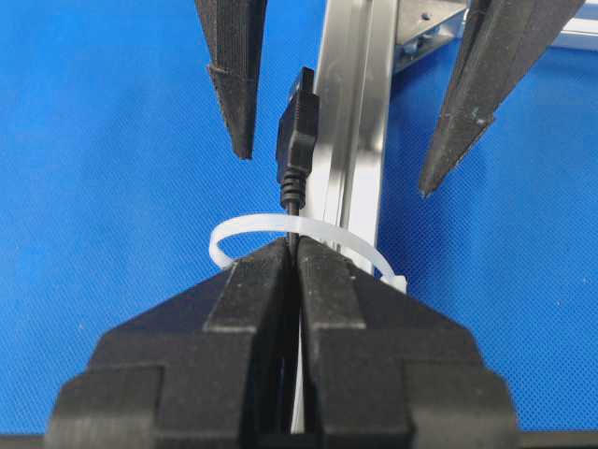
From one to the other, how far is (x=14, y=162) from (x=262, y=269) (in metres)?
0.17

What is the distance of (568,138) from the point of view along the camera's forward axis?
253 mm

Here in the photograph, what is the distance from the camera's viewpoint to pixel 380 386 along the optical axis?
73 mm

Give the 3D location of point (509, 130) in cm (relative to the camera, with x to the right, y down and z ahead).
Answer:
(9.0, -4.3, 25.5)

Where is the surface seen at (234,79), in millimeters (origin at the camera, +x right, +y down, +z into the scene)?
(-14, -36, 141)

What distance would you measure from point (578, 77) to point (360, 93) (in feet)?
0.35

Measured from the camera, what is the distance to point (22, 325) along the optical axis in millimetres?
223

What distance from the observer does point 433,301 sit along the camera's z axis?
22.5cm

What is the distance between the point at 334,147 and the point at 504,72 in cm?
9.9

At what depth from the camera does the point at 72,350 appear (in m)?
0.22

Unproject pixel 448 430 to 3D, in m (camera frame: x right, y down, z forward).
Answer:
(0.017, 0.022, 0.067)

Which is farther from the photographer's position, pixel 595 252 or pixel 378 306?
pixel 595 252

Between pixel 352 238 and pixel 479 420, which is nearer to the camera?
pixel 479 420

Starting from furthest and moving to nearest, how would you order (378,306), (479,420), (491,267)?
(491,267), (378,306), (479,420)

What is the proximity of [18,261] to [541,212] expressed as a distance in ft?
0.67

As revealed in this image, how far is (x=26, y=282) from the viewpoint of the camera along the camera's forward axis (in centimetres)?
23.1

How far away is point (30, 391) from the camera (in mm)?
213

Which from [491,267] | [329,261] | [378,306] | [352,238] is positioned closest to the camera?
[378,306]

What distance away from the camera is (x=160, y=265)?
0.23 metres

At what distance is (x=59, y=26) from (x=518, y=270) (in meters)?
0.23

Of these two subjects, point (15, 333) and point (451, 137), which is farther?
point (15, 333)

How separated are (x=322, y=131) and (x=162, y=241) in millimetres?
76

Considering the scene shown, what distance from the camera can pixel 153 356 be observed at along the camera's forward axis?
7.6 centimetres
